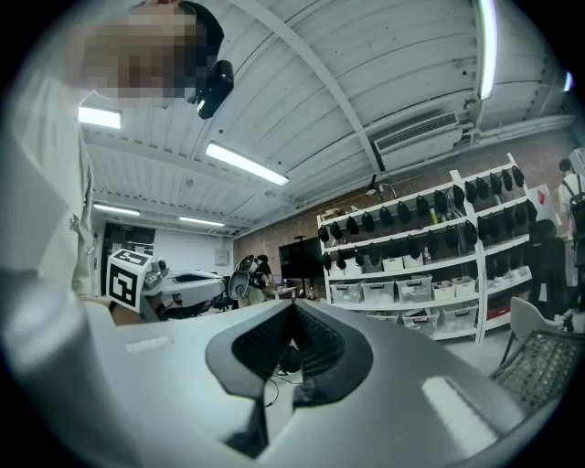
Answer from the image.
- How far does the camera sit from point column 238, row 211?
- Roughly 378 centimeters.
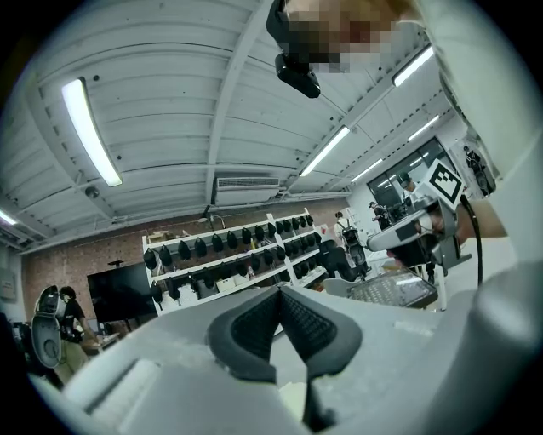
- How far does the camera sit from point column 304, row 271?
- Roughly 205 centimeters.
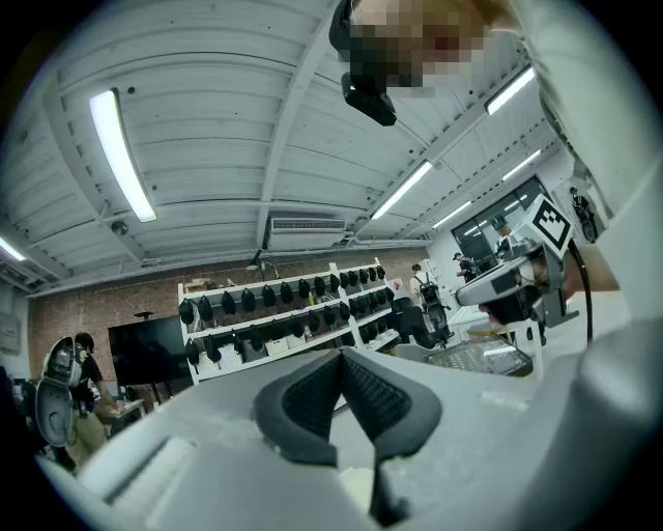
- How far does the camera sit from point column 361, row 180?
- Roughly 201 centimeters.
